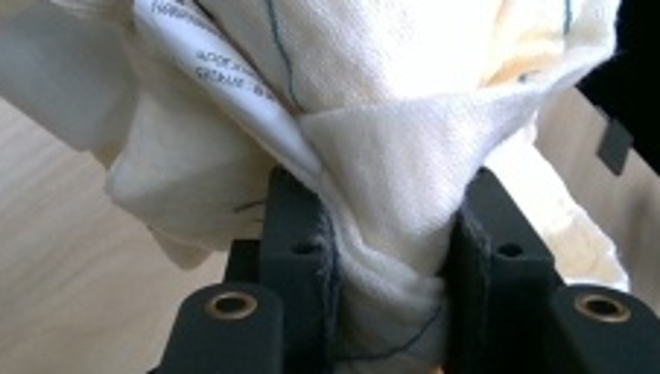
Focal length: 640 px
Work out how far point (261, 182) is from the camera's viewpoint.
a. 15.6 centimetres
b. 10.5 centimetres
b.
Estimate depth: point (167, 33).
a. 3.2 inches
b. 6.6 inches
a.
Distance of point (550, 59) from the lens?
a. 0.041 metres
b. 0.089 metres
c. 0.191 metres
b.
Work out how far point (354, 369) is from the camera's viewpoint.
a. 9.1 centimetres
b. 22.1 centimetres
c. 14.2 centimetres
a.
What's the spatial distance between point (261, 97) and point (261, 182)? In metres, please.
0.023 metres
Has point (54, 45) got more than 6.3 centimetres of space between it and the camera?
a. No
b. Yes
b.
